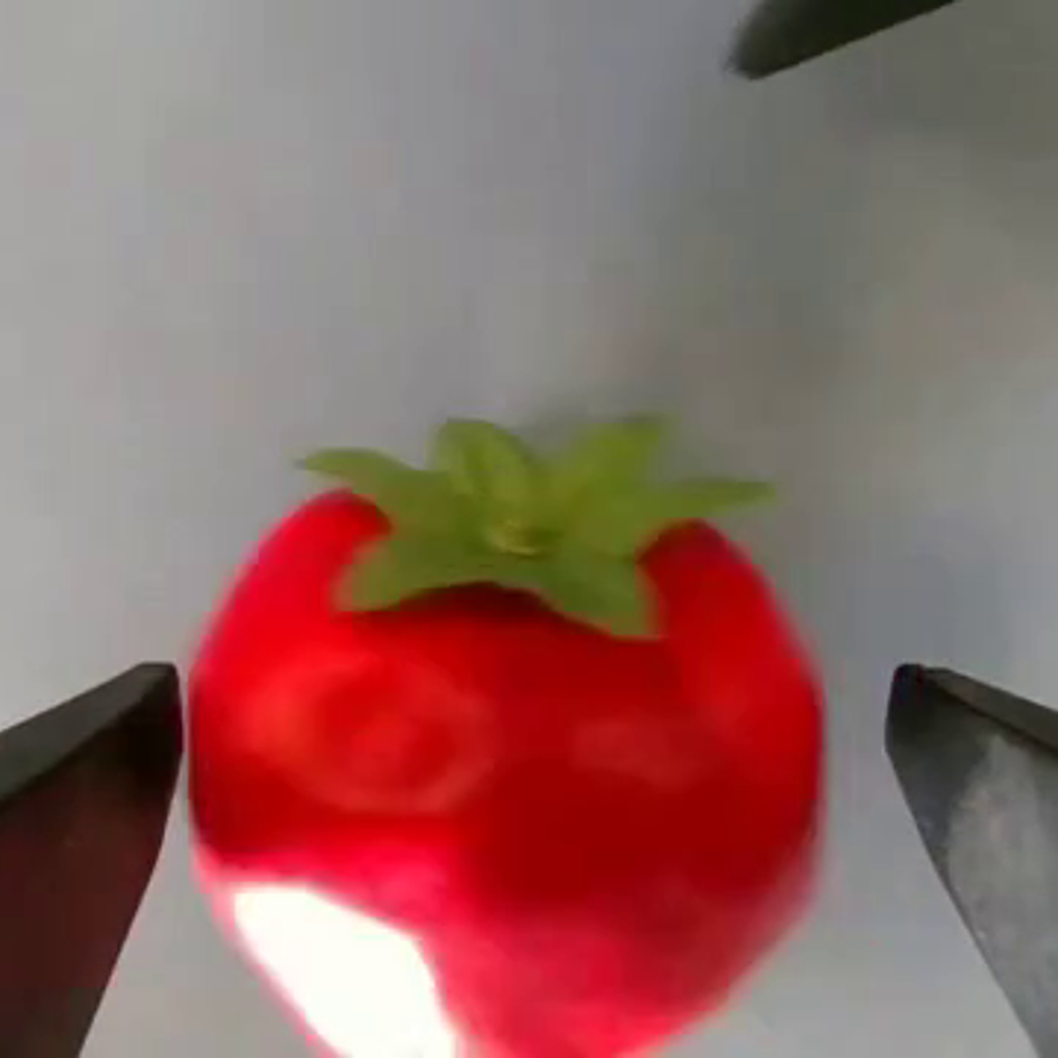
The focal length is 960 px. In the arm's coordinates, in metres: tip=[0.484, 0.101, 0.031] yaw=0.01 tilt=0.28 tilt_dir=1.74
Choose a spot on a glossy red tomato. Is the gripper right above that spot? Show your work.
Glossy red tomato: pixel (506, 794)
Going straight down, the gripper lands at: (542, 706)
Error right in the picture ~ -0.004 m
Error up in the picture ~ -0.003 m
Picture right, in the arm's axes = (cos(yaw), sin(yaw)) = (cos(0.01), sin(0.01)) = (1.000, 0.010)
Picture up, in the arm's axes = (-sin(yaw), cos(yaw)) = (-0.010, 1.000)
Move = error right * picture right + error up * picture up = -0.004 * (1.000, 0.010) + (-0.003) * (-0.010, 1.000) = (-0.004, -0.003) m
Goal = tip + move = (0.484, 0.101) + (-0.004, -0.003) = (0.480, 0.098) m
Distance to move = sqrt((-0.004)**2 + (-0.003)**2) = 0.005 m
Lined up (within 0.02 m)? 0.005 < 0.02, so yes
